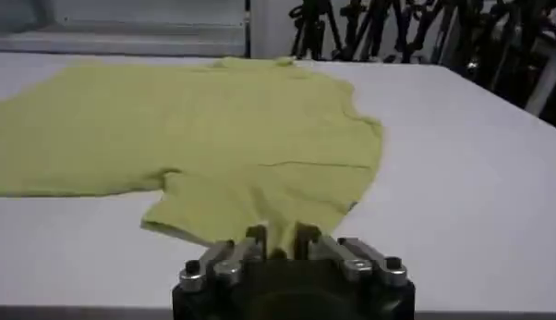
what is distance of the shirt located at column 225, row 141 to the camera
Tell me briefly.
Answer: Looks like 13.8 in.
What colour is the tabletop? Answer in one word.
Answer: White
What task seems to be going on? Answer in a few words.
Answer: Handling or folding a garment
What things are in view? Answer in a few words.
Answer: Shirt, table, gripper, dark equipment behind
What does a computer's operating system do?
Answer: It manages the computer's hardware and lets other programs run.
